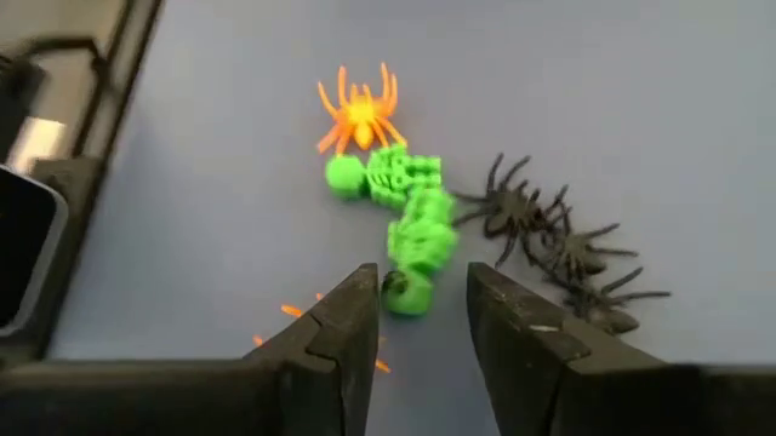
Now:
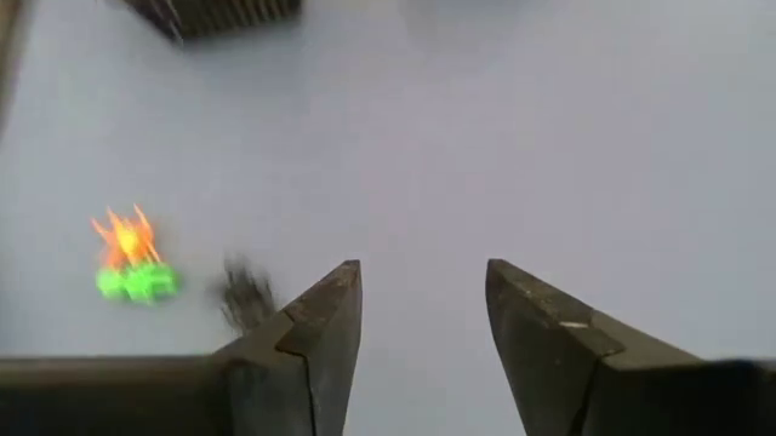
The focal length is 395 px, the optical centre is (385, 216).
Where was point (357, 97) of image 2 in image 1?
out of view
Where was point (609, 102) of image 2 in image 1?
out of view
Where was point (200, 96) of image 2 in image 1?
out of view
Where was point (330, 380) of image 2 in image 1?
on the gripper
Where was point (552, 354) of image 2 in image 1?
on the gripper
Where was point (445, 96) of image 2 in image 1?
out of view
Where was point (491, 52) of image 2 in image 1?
out of view
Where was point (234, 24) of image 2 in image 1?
out of view
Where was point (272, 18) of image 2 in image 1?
out of view
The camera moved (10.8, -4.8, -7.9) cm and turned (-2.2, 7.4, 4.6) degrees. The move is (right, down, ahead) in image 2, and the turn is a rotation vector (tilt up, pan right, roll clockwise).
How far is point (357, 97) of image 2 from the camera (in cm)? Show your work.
Match in image 1: out of view, so can't triangulate
Depth ≈ 24.3 cm
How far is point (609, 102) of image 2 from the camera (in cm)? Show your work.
Match in image 1: out of view, so can't triangulate
Depth ≈ 24.4 cm
